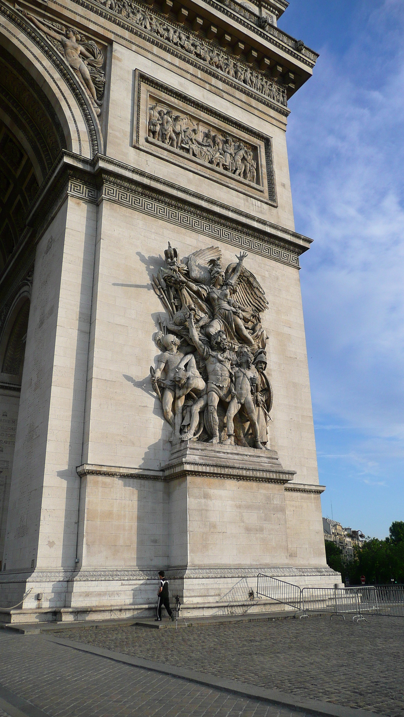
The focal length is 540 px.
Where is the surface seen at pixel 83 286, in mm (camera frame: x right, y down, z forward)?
(-3303, -2012, 15203)

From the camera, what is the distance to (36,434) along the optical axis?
1438 cm

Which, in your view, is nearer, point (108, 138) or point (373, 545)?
point (108, 138)

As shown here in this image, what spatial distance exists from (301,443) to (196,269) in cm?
647

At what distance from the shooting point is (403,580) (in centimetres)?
6294

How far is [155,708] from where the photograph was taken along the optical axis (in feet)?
15.8

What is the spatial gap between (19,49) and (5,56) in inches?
43.2

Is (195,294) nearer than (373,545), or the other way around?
(195,294)

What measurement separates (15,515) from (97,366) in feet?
15.0

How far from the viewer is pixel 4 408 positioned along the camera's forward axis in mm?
21125

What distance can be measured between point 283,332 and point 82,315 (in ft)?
23.7

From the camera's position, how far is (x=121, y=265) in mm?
15711

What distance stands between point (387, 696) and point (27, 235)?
58.5 feet

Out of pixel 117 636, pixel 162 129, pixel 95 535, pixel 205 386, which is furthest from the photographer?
pixel 162 129

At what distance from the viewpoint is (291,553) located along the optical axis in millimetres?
15641

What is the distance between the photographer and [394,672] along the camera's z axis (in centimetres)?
631

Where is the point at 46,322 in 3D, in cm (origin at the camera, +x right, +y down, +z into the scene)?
(-445, -102, 1562)

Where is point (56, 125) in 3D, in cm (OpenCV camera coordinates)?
(-462, -742, 1733)

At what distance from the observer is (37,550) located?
12.5 meters

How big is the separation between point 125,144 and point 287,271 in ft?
23.7

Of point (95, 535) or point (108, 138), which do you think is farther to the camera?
point (108, 138)

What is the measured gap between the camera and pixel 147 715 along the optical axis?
4.59 metres

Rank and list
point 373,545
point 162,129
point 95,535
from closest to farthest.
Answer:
point 95,535
point 162,129
point 373,545
